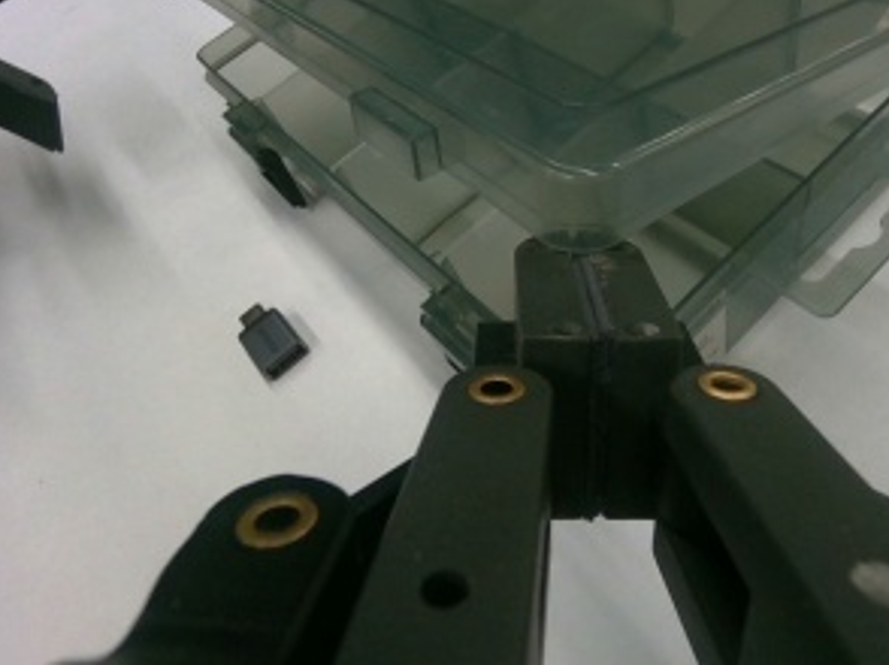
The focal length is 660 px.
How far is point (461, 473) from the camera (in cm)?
6.2
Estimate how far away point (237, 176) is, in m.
0.250
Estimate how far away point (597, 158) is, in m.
0.091
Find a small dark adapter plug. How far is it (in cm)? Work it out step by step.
Position in the image: (273, 346)
Edge pixels: (248, 355), (288, 323)
Size in pixels = sqrt((288 - 248)**2 + (355 - 323)**2) = 51 px
Real size ~ 1.5 cm
Distance = focal length * real size / size in pixels = 660 * 1.5 / 51 = 19.4 cm
